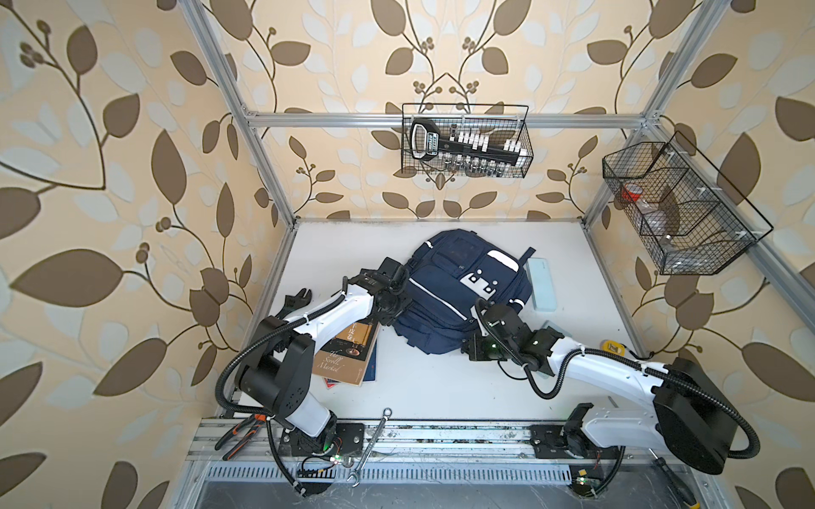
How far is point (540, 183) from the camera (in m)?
1.131
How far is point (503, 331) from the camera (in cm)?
66.7
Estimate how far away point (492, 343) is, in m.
0.718
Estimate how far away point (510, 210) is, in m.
1.234
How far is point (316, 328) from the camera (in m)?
0.493
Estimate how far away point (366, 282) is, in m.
0.657
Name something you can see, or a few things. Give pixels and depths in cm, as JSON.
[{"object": "dark blue book", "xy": [371, 369], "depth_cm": 85.1}, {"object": "black adjustable wrench", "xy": [302, 299], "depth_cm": 99.9}]
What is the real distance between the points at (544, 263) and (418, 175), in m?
0.541
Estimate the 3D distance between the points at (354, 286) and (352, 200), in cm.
64.3
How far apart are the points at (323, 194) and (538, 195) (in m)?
0.803
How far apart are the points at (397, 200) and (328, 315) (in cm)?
73.6
